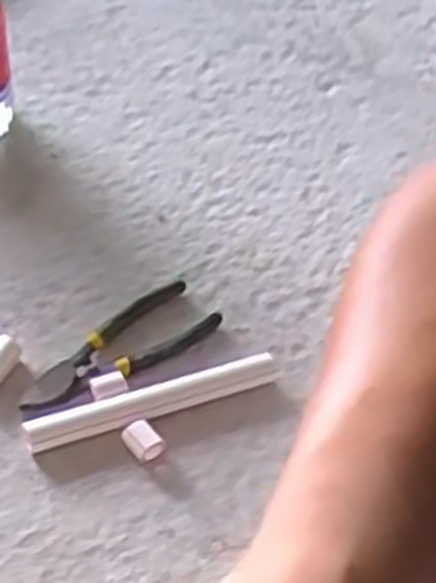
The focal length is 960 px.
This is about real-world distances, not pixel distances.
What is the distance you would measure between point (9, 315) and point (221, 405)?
17.3cm

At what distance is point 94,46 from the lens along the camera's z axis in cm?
95.6

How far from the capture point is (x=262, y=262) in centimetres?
76.2

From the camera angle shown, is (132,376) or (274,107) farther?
(274,107)

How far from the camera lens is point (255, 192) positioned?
819 millimetres

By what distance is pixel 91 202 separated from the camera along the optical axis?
0.79 m

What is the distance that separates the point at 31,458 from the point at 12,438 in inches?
0.91

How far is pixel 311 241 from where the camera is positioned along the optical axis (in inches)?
30.74

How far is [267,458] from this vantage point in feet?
2.06

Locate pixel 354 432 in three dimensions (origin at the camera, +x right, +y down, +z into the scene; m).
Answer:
(0.041, 0.043, 0.288)

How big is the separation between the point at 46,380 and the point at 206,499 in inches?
5.44

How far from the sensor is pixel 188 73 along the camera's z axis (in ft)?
3.06

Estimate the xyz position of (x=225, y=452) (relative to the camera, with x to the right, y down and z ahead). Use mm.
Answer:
(5, 107, 629)

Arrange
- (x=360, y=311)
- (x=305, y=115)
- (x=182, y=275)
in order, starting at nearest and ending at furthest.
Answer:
(x=360, y=311), (x=182, y=275), (x=305, y=115)

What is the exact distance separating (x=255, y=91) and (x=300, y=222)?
0.18m

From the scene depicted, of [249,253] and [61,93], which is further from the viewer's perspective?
[61,93]

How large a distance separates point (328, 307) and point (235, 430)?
0.467ft

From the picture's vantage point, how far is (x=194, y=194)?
816 mm

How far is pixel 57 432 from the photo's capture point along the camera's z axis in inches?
24.08

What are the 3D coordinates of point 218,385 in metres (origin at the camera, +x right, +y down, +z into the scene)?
(0.000, 0.064, 0.654)

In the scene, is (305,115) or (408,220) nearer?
(408,220)

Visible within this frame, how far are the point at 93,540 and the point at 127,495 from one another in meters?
0.04

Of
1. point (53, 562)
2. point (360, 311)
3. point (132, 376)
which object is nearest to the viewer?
point (360, 311)
